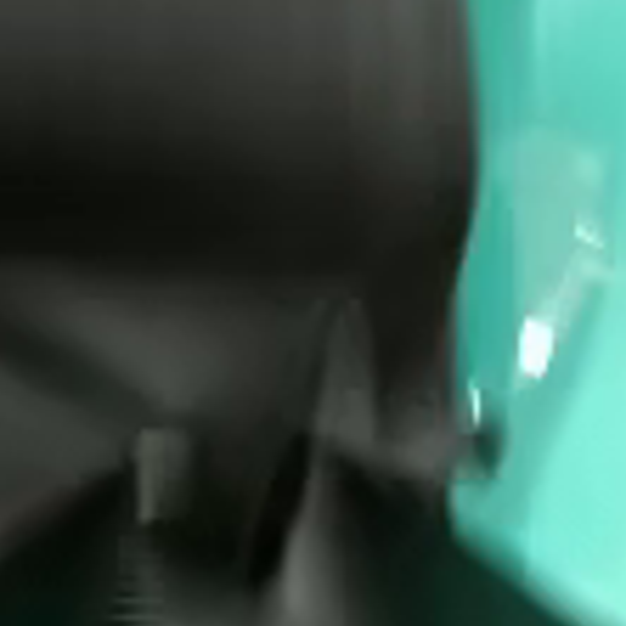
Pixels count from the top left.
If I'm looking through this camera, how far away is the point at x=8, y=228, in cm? 24.4 cm
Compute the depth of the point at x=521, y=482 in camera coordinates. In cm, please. 26.1 cm
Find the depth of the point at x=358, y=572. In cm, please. 14.6 cm
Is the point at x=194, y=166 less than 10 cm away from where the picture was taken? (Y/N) N
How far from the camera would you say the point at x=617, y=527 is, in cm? 26.5 cm
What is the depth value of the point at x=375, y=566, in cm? 13.8 cm
